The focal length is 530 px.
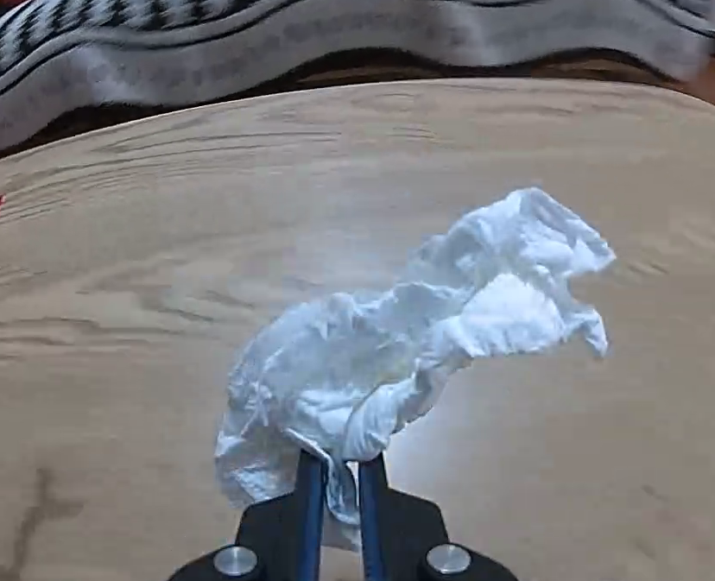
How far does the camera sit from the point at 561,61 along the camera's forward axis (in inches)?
29.30

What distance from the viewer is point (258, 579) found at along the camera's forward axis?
74 millimetres

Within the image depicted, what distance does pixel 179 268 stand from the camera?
279mm

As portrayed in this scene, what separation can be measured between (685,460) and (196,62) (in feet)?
2.481

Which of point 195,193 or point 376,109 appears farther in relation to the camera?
point 376,109

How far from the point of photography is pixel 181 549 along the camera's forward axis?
7.00 inches

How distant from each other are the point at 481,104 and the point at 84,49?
613mm

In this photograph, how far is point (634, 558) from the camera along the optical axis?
16.2 cm

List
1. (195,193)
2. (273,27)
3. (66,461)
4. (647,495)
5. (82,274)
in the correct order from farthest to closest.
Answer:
(273,27), (195,193), (82,274), (66,461), (647,495)

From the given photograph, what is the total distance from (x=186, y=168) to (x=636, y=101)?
0.356m

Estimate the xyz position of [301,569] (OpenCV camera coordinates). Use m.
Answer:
(-0.009, 0.046, 0.079)

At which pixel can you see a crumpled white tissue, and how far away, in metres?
[425,334], 0.115 metres

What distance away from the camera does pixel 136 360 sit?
0.787 feet

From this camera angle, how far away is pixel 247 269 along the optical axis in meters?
0.274

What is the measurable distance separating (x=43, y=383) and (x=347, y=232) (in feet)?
0.592

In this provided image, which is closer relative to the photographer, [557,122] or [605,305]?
[605,305]

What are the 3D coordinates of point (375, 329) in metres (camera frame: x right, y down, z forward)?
(0.004, 0.009, 0.121)

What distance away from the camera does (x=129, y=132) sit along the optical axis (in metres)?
0.390
